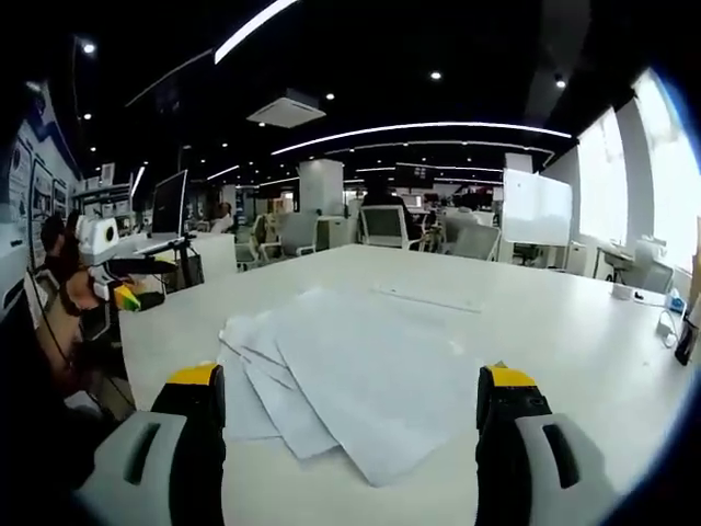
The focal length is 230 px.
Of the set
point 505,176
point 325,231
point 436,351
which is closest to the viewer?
point 436,351

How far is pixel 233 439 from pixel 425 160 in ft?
19.318

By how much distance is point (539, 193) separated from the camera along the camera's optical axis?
4.626ft

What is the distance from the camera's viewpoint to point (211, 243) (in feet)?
6.028

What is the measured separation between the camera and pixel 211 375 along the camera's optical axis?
0.079m

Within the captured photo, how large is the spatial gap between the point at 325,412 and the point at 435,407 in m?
0.125

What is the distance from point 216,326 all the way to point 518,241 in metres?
2.055

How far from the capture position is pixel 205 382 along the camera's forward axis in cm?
6.9

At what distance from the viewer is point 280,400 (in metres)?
0.230

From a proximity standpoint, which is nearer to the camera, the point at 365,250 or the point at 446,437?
the point at 446,437

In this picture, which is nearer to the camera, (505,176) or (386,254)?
(386,254)

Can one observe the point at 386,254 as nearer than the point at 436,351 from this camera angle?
No

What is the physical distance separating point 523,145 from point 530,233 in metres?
4.046

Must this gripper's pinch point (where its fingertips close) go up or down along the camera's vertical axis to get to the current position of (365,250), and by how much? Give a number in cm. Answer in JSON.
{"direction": "up", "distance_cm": 13.4}

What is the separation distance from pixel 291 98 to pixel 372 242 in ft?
7.476

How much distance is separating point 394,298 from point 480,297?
234 millimetres

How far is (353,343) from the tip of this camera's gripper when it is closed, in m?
0.242

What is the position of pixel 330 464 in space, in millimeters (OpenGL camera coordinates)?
(-19, -180, -151)

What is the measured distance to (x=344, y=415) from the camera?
0.693 feet

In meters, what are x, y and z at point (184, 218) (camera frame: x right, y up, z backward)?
(-0.589, 0.169, -0.646)

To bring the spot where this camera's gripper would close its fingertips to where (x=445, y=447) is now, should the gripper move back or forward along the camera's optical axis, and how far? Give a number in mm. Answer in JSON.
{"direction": "forward", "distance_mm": 31}

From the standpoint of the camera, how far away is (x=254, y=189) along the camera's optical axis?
4.906 meters

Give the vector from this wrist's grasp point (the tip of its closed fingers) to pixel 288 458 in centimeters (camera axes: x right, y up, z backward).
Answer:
(-7.0, -12.5, -2.7)

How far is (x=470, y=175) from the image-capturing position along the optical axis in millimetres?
4585

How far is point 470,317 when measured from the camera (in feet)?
1.418

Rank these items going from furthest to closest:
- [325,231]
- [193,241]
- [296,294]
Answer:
[325,231], [193,241], [296,294]

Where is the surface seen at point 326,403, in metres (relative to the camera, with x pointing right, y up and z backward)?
(-0.028, -0.157, -0.229)
